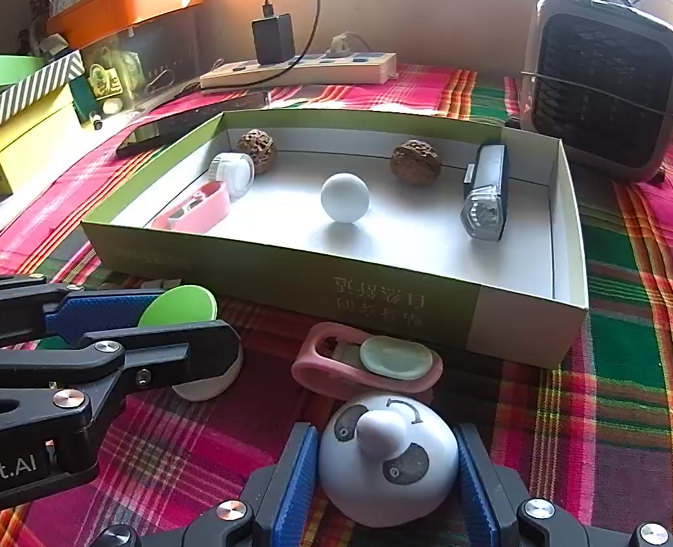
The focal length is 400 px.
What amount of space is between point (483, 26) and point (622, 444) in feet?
1.779

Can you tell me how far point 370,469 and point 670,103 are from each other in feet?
0.928

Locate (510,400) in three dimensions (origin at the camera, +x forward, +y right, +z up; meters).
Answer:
(0.126, 0.062, -0.044)

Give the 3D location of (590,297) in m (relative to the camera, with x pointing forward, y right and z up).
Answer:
(0.158, 0.118, -0.007)

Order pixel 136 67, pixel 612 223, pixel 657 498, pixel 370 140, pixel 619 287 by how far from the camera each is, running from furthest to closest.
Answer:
1. pixel 136 67
2. pixel 370 140
3. pixel 612 223
4. pixel 619 287
5. pixel 657 498

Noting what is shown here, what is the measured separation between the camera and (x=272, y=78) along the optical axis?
1.473ft

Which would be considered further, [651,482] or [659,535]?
[651,482]

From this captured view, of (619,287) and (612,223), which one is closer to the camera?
(619,287)

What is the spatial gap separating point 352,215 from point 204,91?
1.366ft

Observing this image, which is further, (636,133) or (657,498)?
(636,133)

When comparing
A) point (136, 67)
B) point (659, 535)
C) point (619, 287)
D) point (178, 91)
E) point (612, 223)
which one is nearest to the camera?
point (659, 535)

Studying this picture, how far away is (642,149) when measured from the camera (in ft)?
0.671

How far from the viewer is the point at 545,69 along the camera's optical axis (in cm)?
22.4

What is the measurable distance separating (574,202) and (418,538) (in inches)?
5.86

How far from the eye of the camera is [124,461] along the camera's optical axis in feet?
0.407

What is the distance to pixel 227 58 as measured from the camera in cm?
62.5

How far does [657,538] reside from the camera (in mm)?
46

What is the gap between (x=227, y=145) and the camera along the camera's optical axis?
29.6cm

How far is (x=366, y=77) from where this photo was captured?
0.418 meters

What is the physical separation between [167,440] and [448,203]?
0.598ft

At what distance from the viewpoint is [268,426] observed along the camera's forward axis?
0.429ft

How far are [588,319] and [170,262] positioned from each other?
7.52 inches

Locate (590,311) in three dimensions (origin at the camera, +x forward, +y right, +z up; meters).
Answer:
(0.151, 0.113, -0.014)
